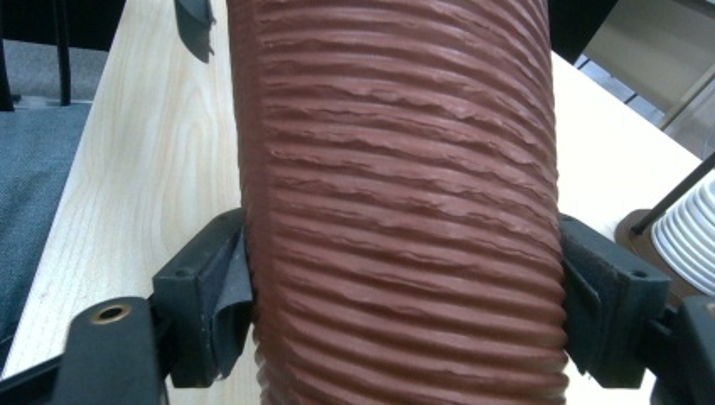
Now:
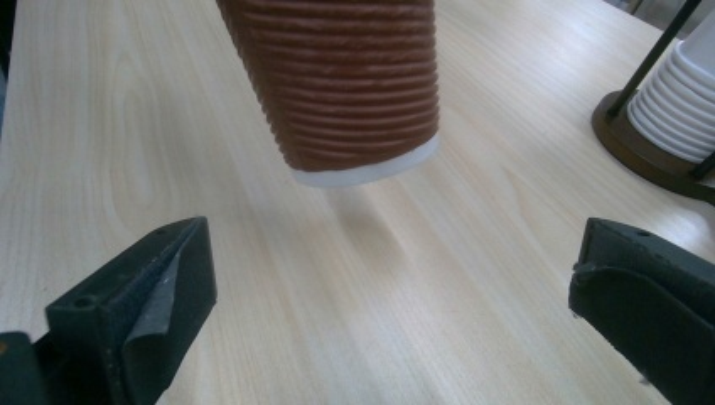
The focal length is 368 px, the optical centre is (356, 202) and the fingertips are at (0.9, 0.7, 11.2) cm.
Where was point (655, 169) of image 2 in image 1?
[674, 296]
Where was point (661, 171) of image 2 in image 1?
[678, 298]
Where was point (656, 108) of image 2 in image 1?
[680, 236]
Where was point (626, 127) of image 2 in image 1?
[648, 247]
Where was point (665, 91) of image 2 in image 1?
[689, 222]
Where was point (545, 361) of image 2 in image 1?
out of view
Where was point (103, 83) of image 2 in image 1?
[174, 111]
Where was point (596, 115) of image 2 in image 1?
[620, 229]
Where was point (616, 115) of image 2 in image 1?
[640, 233]
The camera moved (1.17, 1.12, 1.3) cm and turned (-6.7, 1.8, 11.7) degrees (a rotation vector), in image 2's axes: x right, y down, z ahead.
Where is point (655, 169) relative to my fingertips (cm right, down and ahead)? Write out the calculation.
Same point in image 1: (674, 296)
Lens distortion: small
Without the rotation = (674, 296) rotated by (6.7, -1.8, -11.7) degrees = (658, 188)
Disparity in y = 188 - 169 = 19 px
Pixels from centre = 188 - 202 = -14 px
Depth = (focal length * move down - pixels from centre * move ahead) / disparity = (368 * 1.12 - (-14) * 1.3) / 19 = (412.16 - (-18.2)) / 19 = 430.36 / 19 = 22.7 cm
Right of the camera: about 18.6 cm
Down from the camera: about -2.1 cm
From the fingertips = (right, down, depth) - fingertips = (18.6, -2.1, 22.7) - (0.9, 0.7, 11.2) = (17.7, -2.8, 11.5) cm
Between the fingers? no
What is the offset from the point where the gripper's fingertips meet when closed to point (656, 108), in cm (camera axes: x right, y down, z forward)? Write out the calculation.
Same point in image 1: (680, 236)
Lens distortion: small
Without the rotation = (680, 236) rotated by (6.7, -1.8, -11.7) degrees = (658, 129)
Disparity in y = 129 - 108 = 21 px
Pixels from centre = 129 - 202 = -73 px
Depth = (focal length * move down - pixels from centre * move ahead) / disparity = (368 * 1.12 - (-73) * 1.3) / 21 = (412.16 - (-94.9)) / 21 = 507.06 / 21 = 24.1 cm
Right of the camera: about 19.9 cm
Down from the camera: about -6.2 cm
From the fingertips = (right, down, depth) - fingertips = (19.9, -6.2, 24.1) - (0.9, 0.7, 11.2) = (19.0, -6.9, 12.9) cm
Between the fingers? no
